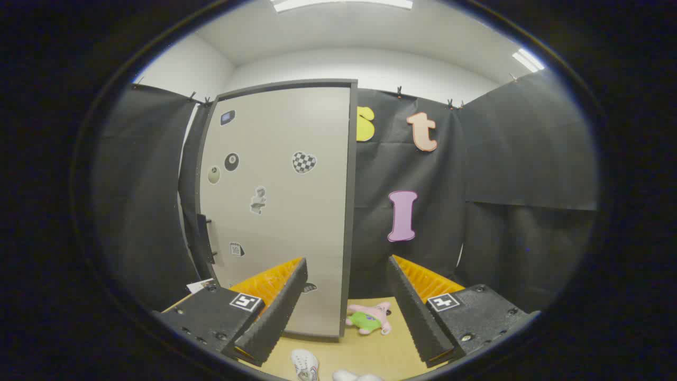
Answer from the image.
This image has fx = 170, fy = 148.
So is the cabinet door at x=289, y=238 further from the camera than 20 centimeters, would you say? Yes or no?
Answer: yes
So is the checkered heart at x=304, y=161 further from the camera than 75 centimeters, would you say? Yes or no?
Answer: no
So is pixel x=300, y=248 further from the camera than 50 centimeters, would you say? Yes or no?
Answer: no
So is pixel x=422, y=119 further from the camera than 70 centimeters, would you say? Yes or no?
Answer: yes
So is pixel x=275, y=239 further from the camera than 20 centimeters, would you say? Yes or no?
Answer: yes
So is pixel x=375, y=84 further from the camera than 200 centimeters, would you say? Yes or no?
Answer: no
